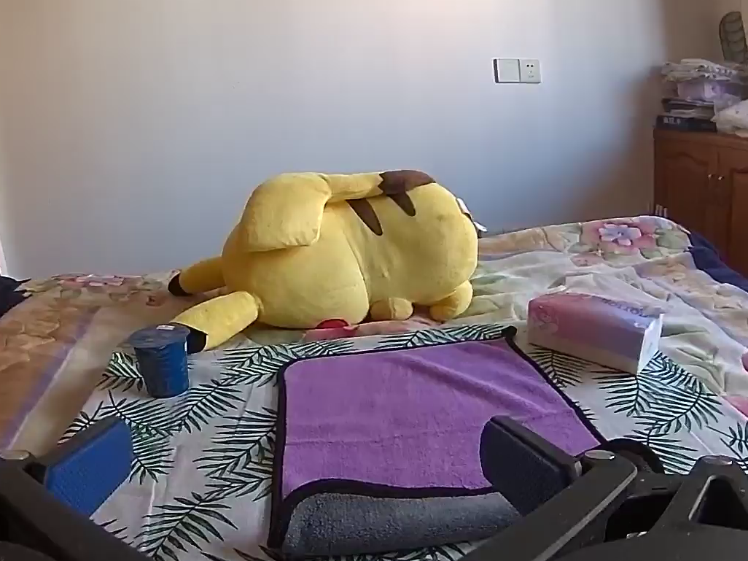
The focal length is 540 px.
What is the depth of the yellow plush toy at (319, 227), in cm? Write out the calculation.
Physical span ≈ 20.7 cm
Edge pixels: (313, 174), (330, 318)
Span in pixels = √((330 - 313)² + (318 - 174)²) = 145 px
Depth = focal length × physical span / span in pixels = 540 × 20.7 / 145 = 77.1 cm
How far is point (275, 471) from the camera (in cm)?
41.8
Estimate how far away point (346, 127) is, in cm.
167.4
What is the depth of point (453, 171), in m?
1.72
